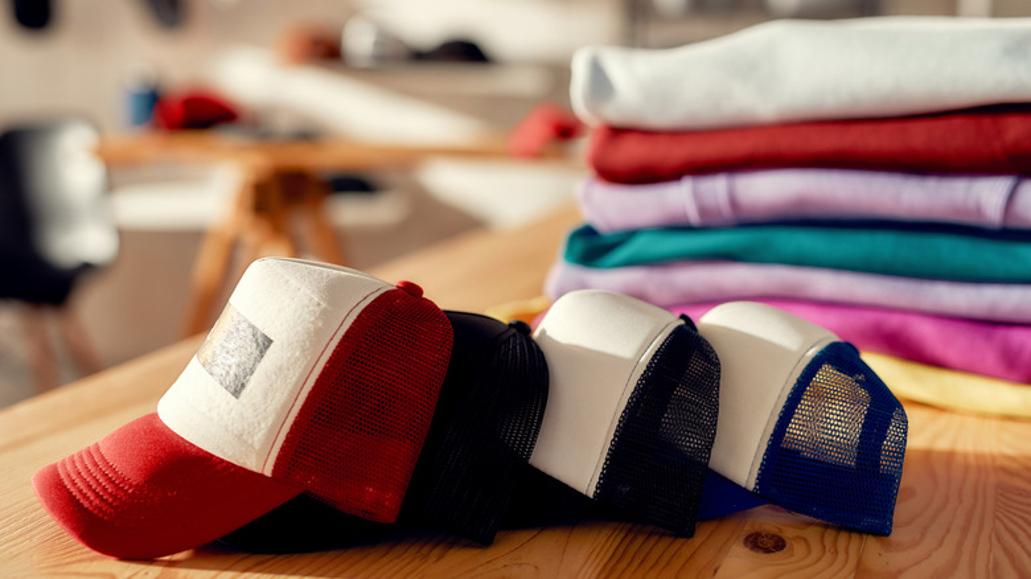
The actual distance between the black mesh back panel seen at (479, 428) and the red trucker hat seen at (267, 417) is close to 121 mm.
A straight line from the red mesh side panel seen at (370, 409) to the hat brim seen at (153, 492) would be 130 mm long.
